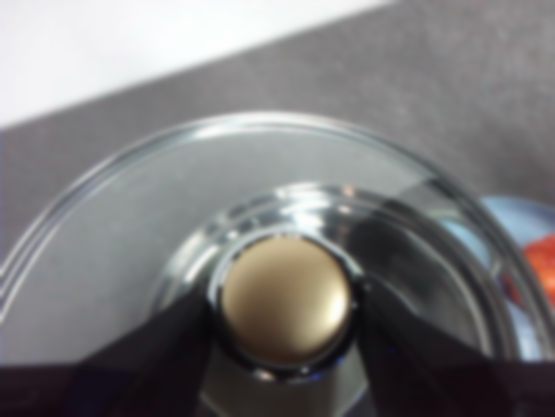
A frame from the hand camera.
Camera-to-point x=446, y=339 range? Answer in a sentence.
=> The range from the camera to point x=446, y=339 is 8.8 cm.
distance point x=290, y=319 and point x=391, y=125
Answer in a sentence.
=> Point x=391, y=125 lies at a distance from point x=290, y=319 of about 51.8 cm.
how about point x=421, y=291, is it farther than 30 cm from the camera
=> nope
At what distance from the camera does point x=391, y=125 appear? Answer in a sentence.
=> Along the camera's viewing axis, point x=391, y=125 is 57.4 cm out.
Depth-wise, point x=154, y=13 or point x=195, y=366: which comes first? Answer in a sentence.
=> Of point x=154, y=13 and point x=195, y=366, nearest the camera position is point x=195, y=366.
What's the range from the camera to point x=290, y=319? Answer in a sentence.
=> The camera is separated from point x=290, y=319 by 10.4 cm.
